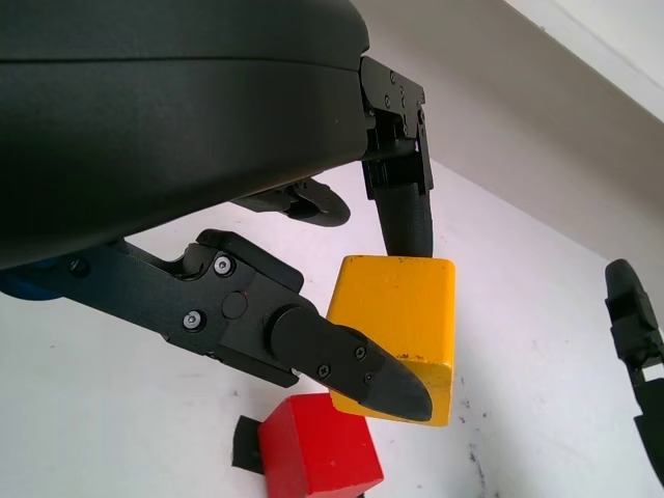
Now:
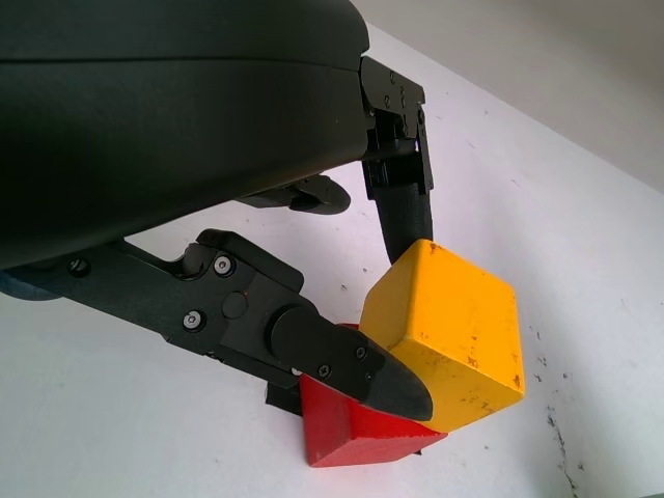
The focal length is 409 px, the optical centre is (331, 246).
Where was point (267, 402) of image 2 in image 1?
[233, 464]
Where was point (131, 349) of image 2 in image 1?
[114, 427]
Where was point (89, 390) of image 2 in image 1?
[79, 469]
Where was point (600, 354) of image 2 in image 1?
[515, 392]
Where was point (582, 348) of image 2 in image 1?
[500, 388]
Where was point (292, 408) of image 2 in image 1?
[254, 468]
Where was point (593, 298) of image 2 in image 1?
[510, 341]
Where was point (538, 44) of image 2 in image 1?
[460, 119]
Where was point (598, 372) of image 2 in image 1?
[513, 409]
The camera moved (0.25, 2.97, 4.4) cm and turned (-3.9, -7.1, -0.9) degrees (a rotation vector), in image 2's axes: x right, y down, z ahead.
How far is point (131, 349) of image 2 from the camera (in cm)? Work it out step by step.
Match in image 1: (114, 427)
Lens distortion: small
Corrected for the turn = (114, 427) rotated by (3.9, 7.1, 0.9) degrees = (178, 383)
Parallax in x = 178 − 131 = 47 px
Pixels from centre = 178 − 331 = -153 px
Depth = (focal length × move right − pixels from centre × move ahead) ÷ parallax = (409 × 0.25 − (-153) × 4.4) ÷ 47 = (102.25 − (-673.2)) ÷ 47 = 775.45 ÷ 47 = 16.5 cm
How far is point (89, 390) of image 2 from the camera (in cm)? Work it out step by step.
Match in image 1: (79, 469)
Lens distortion: small
Corrected for the turn = (79, 469) rotated by (3.9, 7.1, 0.9) degrees = (148, 418)
Parallax in x = 148 − 89 = 59 px
Pixels from centre = 148 − 331 = -183 px
Depth = (focal length × move right − pixels from centre × move ahead) ÷ parallax = (409 × 0.25 − (-183) × 4.4) ÷ 59 = (102.25 − (-805.2)) ÷ 59 = 907.45 ÷ 59 = 15.4 cm
